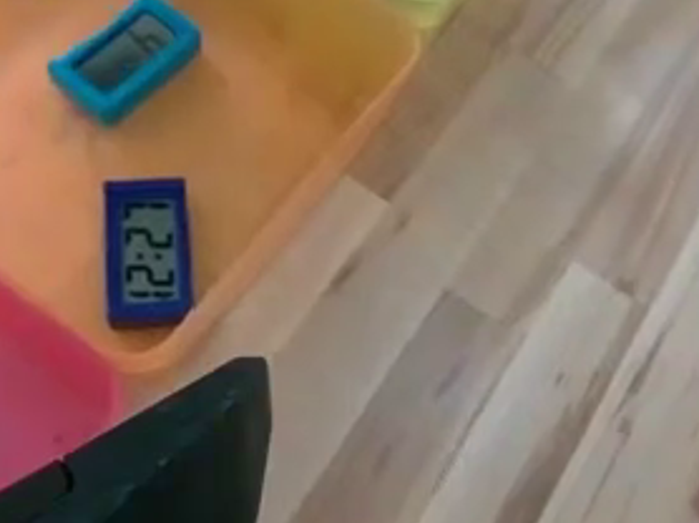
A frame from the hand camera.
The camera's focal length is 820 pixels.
The maximum extent of the teal rectangular timer at x=121, y=64 is roughly 6 cm.
The real-world width of the teal rectangular timer at x=121, y=64 is close to 4 cm.
